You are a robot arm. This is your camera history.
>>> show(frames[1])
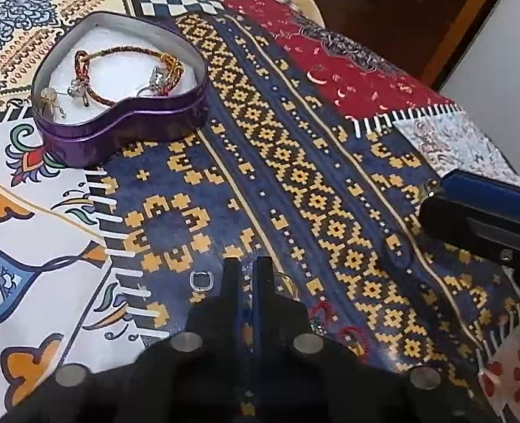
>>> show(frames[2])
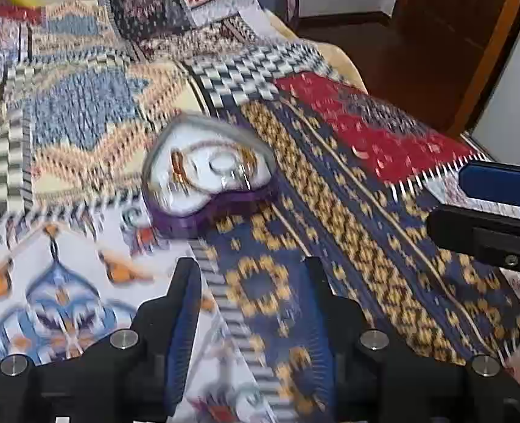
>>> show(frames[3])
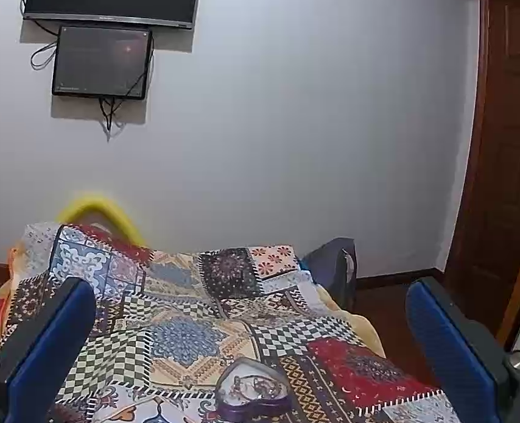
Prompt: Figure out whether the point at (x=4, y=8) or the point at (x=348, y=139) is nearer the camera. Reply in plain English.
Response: In the depth comparison of the point at (x=348, y=139) and the point at (x=4, y=8), the closer one is the point at (x=4, y=8).

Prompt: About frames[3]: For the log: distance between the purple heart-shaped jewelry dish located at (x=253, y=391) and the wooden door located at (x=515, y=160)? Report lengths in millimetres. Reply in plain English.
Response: Taking depth into account, the purple heart-shaped jewelry dish located at (x=253, y=391) and the wooden door located at (x=515, y=160) are 1953 mm apart.

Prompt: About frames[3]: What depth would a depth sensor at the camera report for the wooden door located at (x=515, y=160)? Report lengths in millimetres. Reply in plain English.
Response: The wooden door located at (x=515, y=160) has a depth from the camera of 1710 mm.

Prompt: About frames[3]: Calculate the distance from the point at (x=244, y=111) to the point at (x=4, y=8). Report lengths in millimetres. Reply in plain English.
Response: The direct distance between the point at (x=244, y=111) and the point at (x=4, y=8) works out to 1204 mm.

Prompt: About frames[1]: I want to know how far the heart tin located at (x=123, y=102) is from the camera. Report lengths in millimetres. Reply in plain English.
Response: Relative to the camera, the heart tin located at (x=123, y=102) sits at a depth of 172 mm.

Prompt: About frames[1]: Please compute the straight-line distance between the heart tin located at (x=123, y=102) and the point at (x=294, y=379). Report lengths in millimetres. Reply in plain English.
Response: Measured in 3D, the distance from the heart tin located at (x=123, y=102) to the point at (x=294, y=379) is 152 mm.

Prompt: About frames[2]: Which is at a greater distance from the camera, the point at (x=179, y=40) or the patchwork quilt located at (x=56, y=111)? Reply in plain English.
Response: When the point at (x=179, y=40) and the patchwork quilt located at (x=56, y=111) are compared by camera distance, the farther is the point at (x=179, y=40).

